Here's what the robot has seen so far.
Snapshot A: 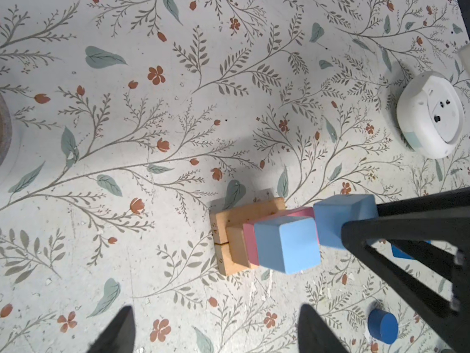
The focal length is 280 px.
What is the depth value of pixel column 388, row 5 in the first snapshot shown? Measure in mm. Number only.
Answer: 431
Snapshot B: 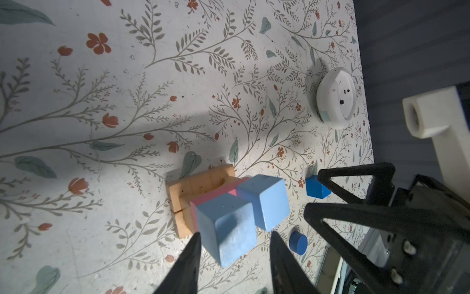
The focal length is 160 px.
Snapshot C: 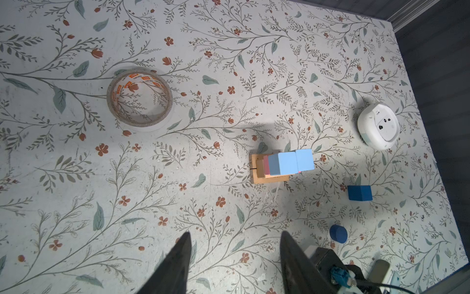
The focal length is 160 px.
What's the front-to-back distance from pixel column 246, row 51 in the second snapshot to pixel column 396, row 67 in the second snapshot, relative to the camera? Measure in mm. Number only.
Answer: 224
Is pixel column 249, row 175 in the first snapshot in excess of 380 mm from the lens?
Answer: No
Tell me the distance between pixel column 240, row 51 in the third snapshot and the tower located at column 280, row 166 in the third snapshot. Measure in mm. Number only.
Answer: 255
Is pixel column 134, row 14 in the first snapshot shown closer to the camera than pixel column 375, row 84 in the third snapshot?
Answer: Yes
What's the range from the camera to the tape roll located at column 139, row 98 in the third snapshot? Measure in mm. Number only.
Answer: 277
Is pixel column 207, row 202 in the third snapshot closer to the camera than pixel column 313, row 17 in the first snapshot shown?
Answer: Yes
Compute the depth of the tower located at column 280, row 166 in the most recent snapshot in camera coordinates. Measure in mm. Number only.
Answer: 230
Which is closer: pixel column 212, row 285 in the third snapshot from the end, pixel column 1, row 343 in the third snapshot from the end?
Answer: pixel column 1, row 343 in the third snapshot from the end
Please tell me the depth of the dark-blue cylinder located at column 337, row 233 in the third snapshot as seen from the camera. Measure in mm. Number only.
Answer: 326
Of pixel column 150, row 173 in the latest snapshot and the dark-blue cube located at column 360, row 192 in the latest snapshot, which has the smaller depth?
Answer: pixel column 150, row 173 in the latest snapshot
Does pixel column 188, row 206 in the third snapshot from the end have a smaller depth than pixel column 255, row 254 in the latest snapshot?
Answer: Yes
